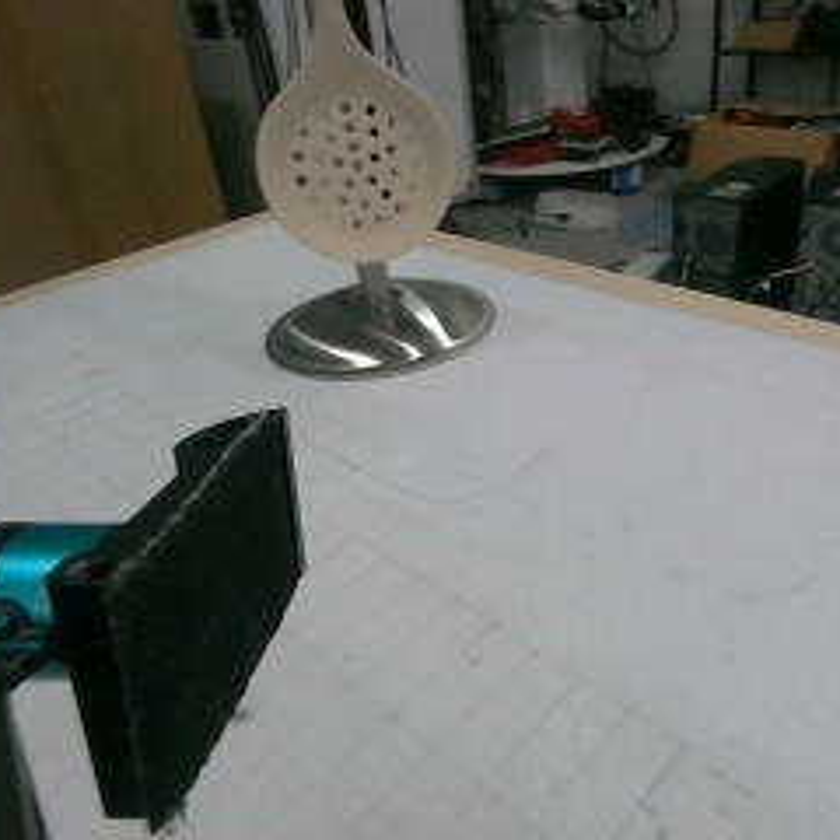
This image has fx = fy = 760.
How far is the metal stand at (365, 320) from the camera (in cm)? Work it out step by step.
Real size ≈ 13.9 cm
Opposite edges: (281, 320), (491, 320)
Apparent size = 491 − 281 = 210 px
Distance = focal length × real size ÷ apparent size = 760 × 13.9 ÷ 210 = 50.3 cm
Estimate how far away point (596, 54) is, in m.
3.58
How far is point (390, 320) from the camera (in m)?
0.48
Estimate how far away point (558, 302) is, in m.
0.51
